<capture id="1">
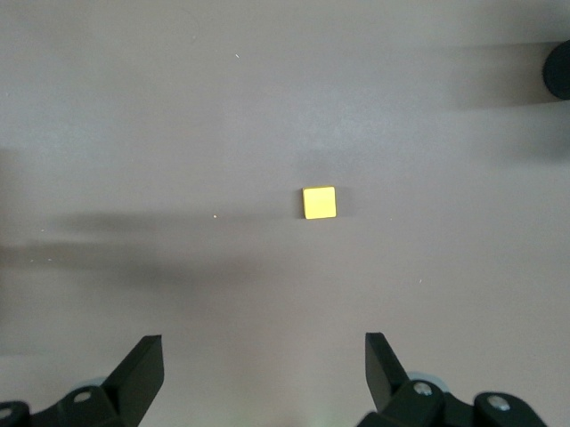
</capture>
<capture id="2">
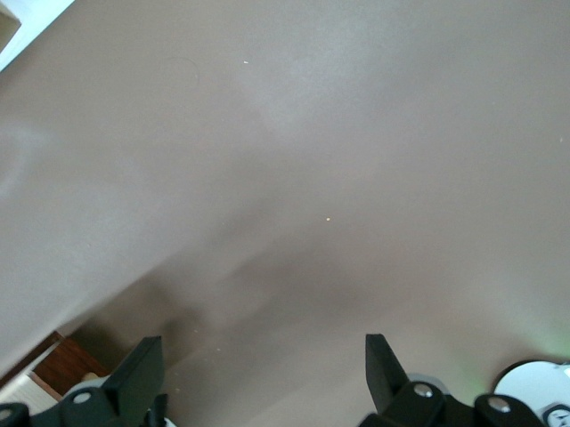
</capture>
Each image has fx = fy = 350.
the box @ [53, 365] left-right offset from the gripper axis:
Left: 294 mm.
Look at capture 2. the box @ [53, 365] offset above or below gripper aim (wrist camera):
Down: 171 mm.
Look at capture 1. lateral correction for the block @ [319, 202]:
Right.
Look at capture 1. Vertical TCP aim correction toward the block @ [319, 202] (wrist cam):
Up.
